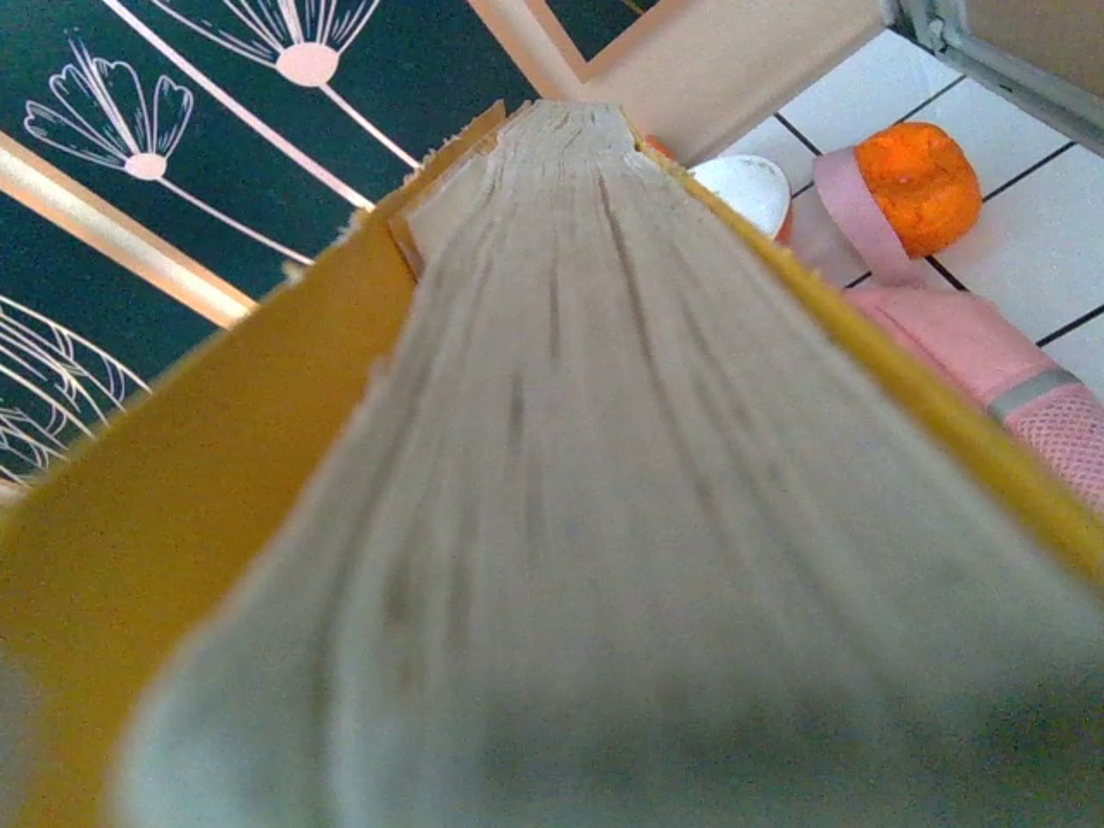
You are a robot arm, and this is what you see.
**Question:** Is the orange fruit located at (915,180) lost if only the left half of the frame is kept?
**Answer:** yes

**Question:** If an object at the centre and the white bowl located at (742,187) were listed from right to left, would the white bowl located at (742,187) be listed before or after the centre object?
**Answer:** before

